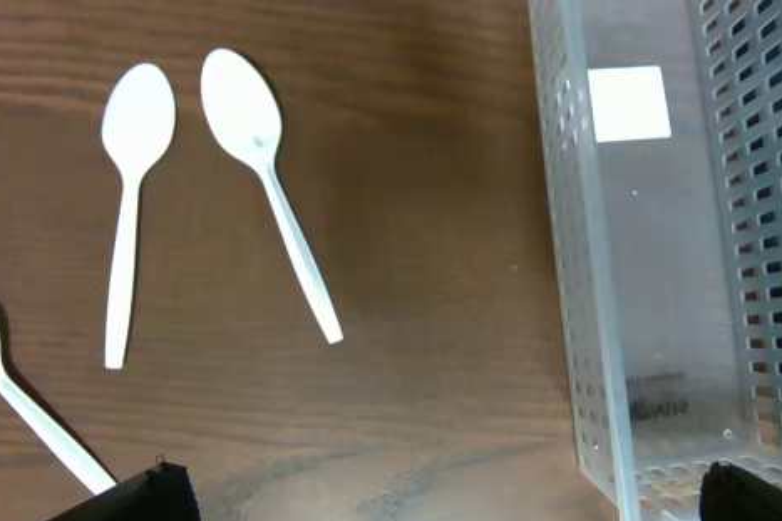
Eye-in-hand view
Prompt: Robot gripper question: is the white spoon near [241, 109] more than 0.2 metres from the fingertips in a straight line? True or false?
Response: True.

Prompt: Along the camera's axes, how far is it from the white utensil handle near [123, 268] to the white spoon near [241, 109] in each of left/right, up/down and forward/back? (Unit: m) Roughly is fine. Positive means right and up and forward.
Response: +0.06, +0.09, +0.01

